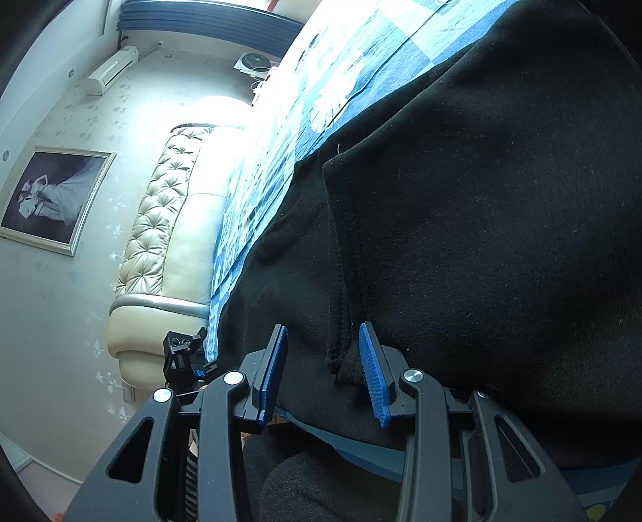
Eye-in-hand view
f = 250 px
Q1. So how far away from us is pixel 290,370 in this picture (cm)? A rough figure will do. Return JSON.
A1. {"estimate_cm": 18}

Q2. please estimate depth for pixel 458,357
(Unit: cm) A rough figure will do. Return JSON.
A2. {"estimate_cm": 8}

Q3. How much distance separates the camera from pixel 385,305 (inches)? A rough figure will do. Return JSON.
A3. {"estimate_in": 5}

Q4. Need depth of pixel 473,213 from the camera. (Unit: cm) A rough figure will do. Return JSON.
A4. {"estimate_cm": 8}

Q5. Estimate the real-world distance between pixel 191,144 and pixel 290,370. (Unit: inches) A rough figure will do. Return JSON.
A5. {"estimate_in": 66}

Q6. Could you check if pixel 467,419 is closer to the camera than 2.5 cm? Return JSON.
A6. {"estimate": false}

